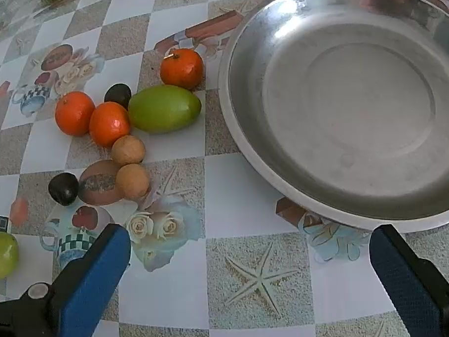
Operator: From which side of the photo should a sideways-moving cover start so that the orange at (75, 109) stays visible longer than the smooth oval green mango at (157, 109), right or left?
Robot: right
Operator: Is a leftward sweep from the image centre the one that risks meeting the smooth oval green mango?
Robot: yes
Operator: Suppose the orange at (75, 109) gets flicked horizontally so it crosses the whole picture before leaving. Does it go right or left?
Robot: right
